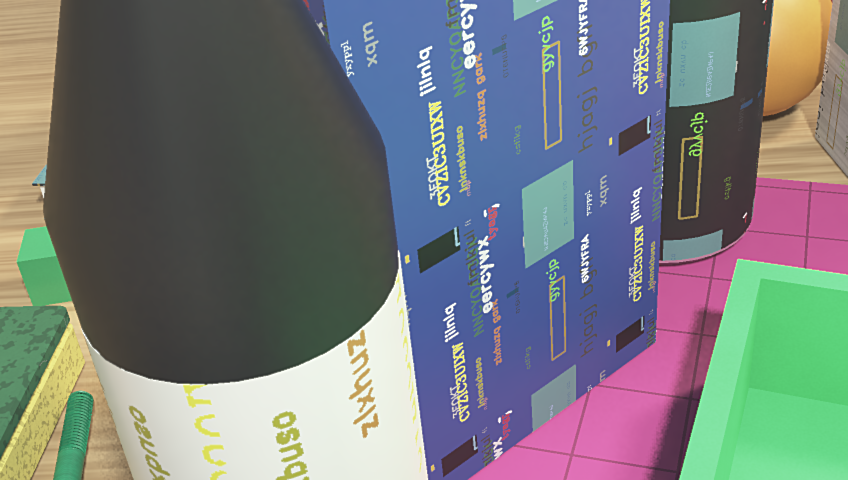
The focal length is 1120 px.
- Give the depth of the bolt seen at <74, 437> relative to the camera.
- 13.0 in
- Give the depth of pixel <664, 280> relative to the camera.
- 15.0 in
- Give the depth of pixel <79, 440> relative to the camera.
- 13.0 in
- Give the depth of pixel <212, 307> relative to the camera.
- 6.9 in
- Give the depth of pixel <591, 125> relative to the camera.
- 11.3 in
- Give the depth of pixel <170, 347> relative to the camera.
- 7.2 in
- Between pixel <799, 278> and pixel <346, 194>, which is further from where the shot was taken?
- pixel <799, 278>
